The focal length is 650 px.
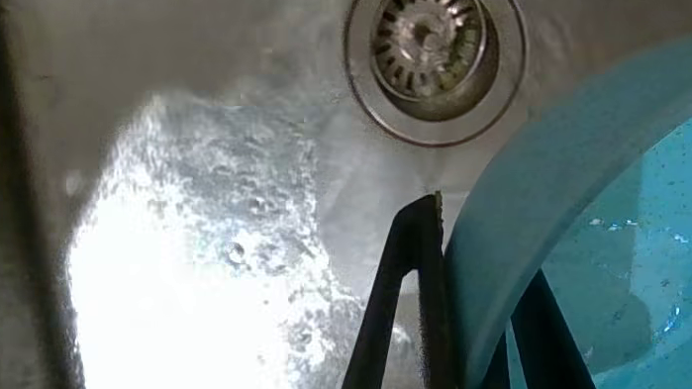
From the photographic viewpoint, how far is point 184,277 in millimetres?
369

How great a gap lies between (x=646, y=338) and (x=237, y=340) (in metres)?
0.263

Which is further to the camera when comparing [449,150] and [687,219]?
[449,150]

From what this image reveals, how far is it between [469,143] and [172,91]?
7.00 inches

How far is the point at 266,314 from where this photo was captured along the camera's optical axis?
37.9cm

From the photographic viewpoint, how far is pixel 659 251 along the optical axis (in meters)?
0.152

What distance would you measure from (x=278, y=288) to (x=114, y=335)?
9.4 cm

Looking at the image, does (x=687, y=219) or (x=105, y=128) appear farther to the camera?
(x=105, y=128)

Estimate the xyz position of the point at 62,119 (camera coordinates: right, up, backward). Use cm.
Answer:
(-14.9, 3.9, -35.5)

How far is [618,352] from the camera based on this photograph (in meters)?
0.159

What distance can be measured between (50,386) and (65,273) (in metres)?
0.060

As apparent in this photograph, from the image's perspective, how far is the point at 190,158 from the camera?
1.213ft

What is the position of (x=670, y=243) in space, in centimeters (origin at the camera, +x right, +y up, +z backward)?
(7.9, -1.2, -15.1)

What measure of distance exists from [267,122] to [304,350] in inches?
5.37

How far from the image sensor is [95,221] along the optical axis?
35.9cm

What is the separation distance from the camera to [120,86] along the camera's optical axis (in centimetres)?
36.1

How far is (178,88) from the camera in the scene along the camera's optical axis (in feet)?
1.206

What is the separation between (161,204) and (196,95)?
64 millimetres

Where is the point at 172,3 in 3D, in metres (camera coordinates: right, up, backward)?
(-0.093, 0.102, -0.365)

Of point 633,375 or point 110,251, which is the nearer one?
point 633,375

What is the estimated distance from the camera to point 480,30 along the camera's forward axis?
1.314ft
